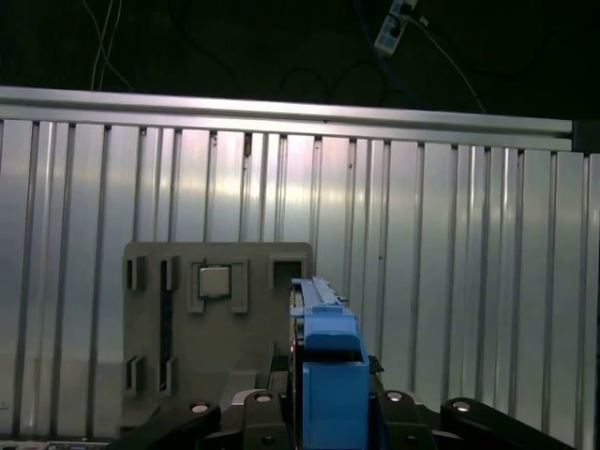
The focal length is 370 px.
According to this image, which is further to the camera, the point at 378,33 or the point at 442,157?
the point at 378,33

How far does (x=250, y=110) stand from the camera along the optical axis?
0.424 meters

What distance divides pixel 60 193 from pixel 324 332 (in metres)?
0.412

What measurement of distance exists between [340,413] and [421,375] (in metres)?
0.356

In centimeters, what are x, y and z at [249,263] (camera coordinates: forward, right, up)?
(41.1, -5.3, -3.8)

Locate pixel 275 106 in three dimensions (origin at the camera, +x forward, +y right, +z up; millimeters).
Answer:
(425, -26, 140)

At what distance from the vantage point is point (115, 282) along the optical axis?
416 mm

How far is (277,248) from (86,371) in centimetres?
25.3

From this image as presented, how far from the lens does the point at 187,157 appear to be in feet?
1.386

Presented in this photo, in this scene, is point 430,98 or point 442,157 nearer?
point 442,157

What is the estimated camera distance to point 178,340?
407 mm

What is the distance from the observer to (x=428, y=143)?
0.431 metres

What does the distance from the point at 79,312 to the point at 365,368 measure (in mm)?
403

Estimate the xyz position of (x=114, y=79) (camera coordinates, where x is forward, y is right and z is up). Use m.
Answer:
(1.247, -0.619, 0.508)

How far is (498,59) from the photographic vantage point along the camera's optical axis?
4.274ft

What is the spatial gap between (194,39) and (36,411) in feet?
3.934

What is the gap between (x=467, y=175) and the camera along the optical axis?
43.3 cm

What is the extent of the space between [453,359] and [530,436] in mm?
364

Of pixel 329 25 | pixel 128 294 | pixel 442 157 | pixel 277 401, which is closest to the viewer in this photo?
pixel 277 401

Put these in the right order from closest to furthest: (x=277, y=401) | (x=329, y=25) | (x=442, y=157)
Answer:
(x=277, y=401), (x=442, y=157), (x=329, y=25)

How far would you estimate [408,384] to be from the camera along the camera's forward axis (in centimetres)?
42.3

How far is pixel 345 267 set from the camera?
42.7cm
